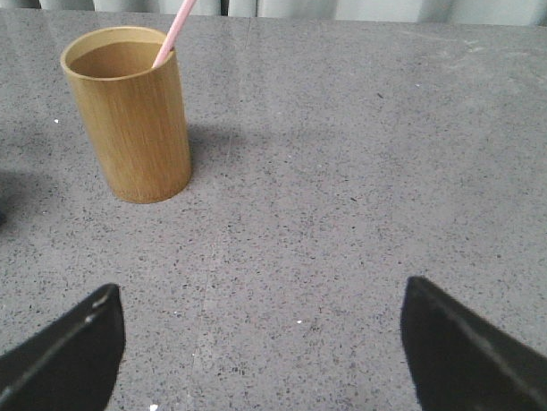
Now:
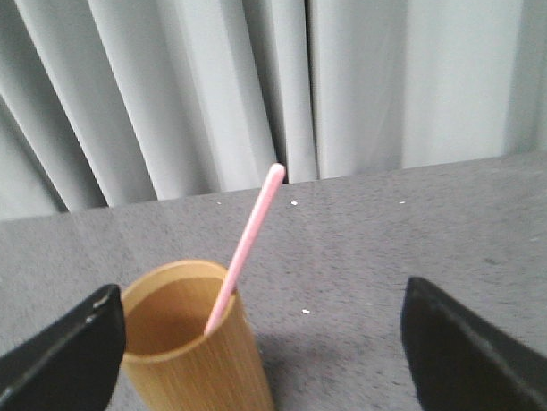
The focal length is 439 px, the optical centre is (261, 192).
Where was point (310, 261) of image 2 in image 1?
[237, 79]
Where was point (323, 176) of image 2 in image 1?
[260, 15]
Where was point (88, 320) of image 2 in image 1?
on the gripper
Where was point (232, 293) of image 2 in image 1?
[171, 50]
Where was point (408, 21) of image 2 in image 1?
out of view
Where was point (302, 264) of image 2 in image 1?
[229, 80]
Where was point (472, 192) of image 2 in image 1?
[382, 45]
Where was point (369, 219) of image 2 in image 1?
[293, 54]
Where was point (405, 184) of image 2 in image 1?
[330, 32]
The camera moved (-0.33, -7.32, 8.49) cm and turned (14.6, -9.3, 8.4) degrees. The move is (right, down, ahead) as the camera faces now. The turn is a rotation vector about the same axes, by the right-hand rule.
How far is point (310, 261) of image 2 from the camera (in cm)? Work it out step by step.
Same point in image 1: (237, 79)
Lens distortion: small
Without the rotation = (237, 79) rotated by (-14.6, 9.3, -8.4) degrees = (300, 192)
Disparity in y = 192 - 261 = -69 px
Pixels from centre = 192 - 192 = 0 px
Depth = (focal length * move down - pixels from centre * move ahead) / disparity = (439 * (-7.32) - 0 * 8.49) / (-69) = (-3213.48 - 0) / (-69) = -3213.48 / (-69) = 46.6 cm
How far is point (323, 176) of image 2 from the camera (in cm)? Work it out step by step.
Same point in image 1: (260, 15)
Lens distortion: small
Without the rotation = (260, 15) rotated by (-14.6, 9.3, -8.4) degrees = (313, 131)
Disparity in y = 131 - 176 = -45 px
Pixels from centre = 131 - 192 = -61 px
Depth = (focal length * move down - pixels from centre * move ahead) / disparity = (439 * (-7.32) - (-61) * 8.49) / (-45) = (-3213.48 - (-517.89)) / (-45) = -2695.59 / (-45) = 59.9 cm
